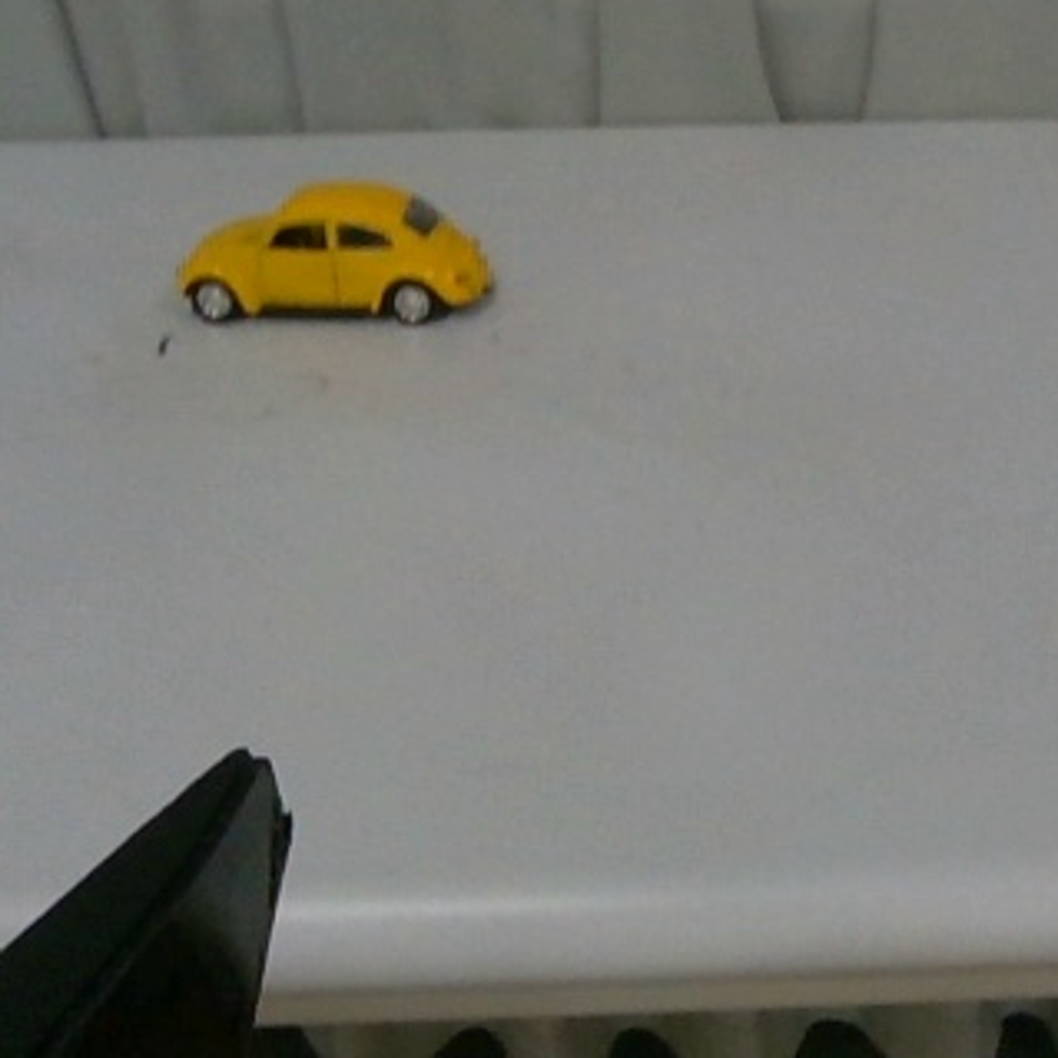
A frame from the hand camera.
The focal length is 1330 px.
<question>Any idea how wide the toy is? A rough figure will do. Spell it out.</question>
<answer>Five centimetres.</answer>
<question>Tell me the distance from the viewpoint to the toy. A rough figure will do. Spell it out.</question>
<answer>Fifty-one centimetres.</answer>
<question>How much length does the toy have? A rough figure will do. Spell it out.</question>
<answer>Eleven centimetres.</answer>
